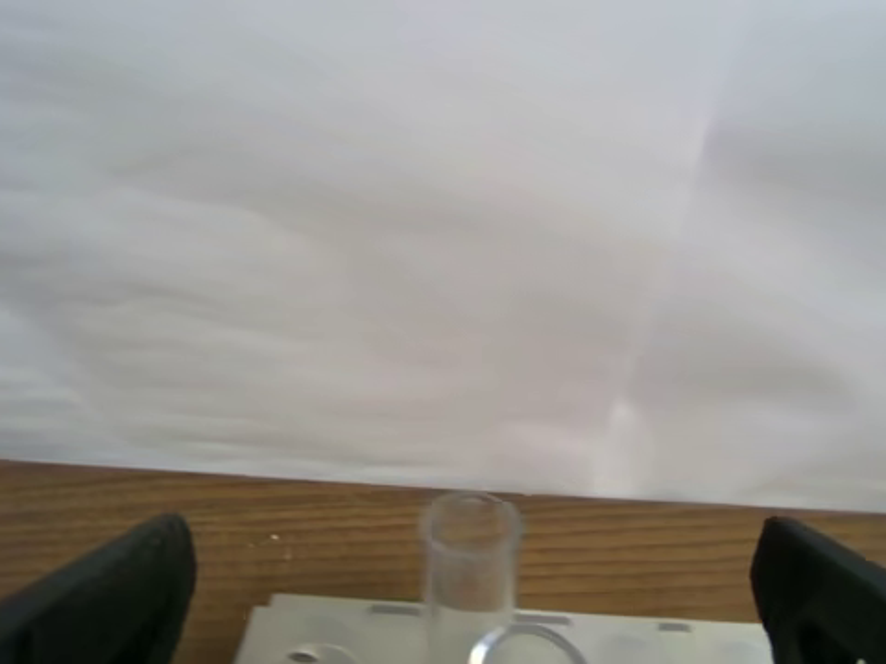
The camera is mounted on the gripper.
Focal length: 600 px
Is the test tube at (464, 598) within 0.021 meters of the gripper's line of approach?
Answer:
no
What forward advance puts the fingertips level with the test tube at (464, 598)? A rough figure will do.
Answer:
approximately 1 inch
